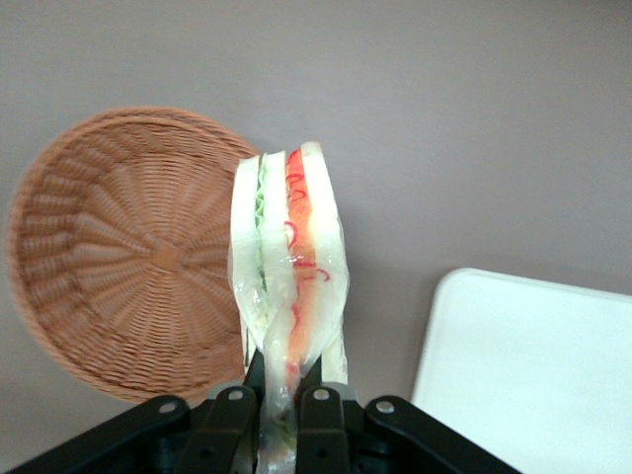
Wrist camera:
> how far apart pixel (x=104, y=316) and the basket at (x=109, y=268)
0.055 meters
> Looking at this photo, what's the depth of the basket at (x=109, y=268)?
0.411 meters
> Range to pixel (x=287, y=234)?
0.157 meters
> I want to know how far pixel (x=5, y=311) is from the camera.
0.433 meters
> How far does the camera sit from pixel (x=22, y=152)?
0.411 meters
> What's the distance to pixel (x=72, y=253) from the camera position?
0.410 meters
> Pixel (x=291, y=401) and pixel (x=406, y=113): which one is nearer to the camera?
pixel (x=291, y=401)
